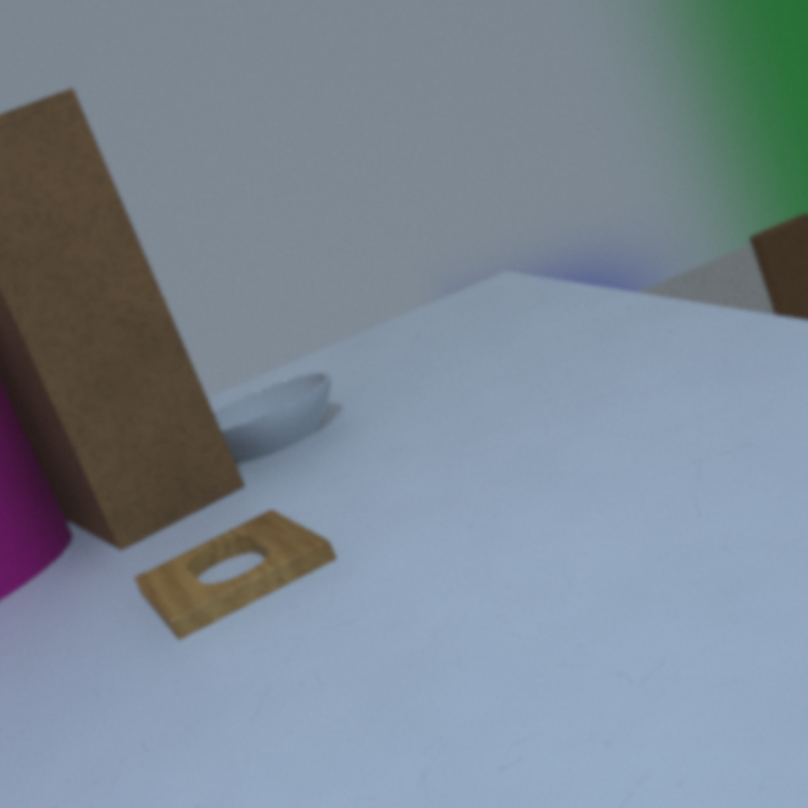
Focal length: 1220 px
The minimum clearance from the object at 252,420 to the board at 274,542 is 134 millimeters.
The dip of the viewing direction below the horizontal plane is 13 deg.
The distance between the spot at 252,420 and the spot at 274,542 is 189 millimeters.
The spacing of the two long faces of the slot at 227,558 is 32 millimeters.
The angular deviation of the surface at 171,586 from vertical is 90 deg.
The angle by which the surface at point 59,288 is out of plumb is 0 deg.
